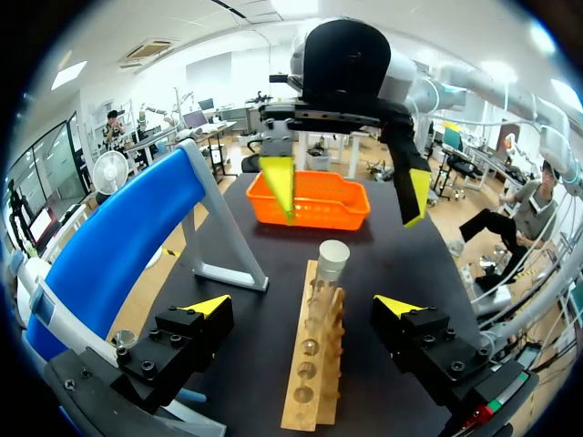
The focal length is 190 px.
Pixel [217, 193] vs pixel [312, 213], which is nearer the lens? pixel [217, 193]
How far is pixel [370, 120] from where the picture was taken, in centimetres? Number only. 13.9
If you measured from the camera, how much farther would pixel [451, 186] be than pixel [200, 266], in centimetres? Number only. 205.1
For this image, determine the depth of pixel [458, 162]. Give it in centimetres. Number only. 197.8
